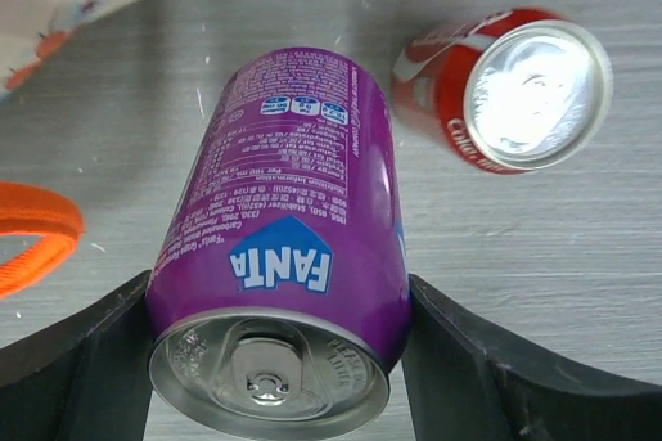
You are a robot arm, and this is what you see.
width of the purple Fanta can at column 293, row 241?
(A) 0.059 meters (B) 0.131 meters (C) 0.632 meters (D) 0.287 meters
A
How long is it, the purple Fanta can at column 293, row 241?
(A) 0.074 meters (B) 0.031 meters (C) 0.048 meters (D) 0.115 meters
D
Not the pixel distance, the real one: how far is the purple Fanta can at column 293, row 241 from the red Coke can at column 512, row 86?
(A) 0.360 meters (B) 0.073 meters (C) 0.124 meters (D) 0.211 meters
C
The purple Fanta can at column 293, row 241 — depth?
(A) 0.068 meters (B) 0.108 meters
B
